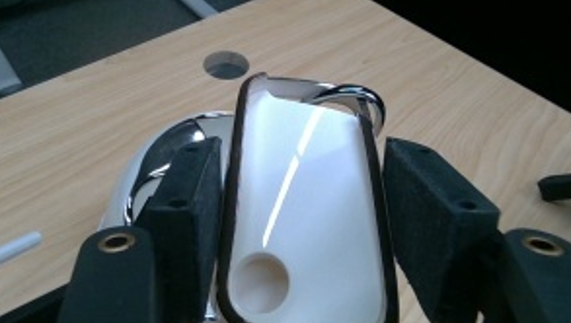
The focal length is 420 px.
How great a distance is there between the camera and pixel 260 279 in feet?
0.29

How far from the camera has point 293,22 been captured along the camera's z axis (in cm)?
51.7

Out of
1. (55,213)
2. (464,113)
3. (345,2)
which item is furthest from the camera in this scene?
(345,2)

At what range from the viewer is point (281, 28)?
506 millimetres

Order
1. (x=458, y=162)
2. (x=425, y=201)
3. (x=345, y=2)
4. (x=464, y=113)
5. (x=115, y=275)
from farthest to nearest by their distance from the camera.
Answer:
1. (x=345, y=2)
2. (x=464, y=113)
3. (x=458, y=162)
4. (x=425, y=201)
5. (x=115, y=275)

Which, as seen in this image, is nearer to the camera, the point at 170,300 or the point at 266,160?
the point at 170,300

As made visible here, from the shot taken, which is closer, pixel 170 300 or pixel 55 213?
pixel 170 300

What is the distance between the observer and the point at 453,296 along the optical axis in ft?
0.26

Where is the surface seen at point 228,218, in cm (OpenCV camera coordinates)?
(-1.3, 1.3, 9.4)

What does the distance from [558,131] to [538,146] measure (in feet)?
0.13

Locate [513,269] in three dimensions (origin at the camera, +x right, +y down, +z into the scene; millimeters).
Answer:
(34, 16, 66)

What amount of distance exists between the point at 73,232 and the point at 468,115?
1.276 ft

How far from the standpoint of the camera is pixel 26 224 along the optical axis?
0.30 m

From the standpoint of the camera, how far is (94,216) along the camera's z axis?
0.32 m

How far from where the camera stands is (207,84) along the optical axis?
0.43 meters

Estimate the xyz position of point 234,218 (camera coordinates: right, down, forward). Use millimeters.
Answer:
(-11, 13, 94)

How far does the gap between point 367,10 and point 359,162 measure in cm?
49.3

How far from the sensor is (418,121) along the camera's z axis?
432 millimetres

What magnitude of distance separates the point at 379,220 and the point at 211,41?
41.4 cm

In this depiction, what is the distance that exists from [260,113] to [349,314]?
0.202 ft

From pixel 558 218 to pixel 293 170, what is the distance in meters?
0.36

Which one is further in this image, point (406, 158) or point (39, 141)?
point (39, 141)

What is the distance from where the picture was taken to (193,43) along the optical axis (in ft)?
1.53
